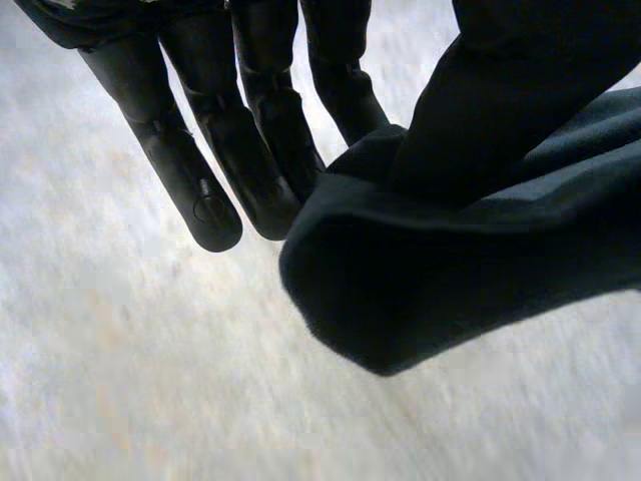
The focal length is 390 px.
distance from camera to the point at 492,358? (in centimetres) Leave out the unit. 66.5
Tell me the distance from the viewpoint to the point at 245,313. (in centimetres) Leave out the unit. 66.6
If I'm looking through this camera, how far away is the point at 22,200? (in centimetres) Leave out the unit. 72.7
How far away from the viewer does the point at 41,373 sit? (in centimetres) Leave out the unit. 60.0
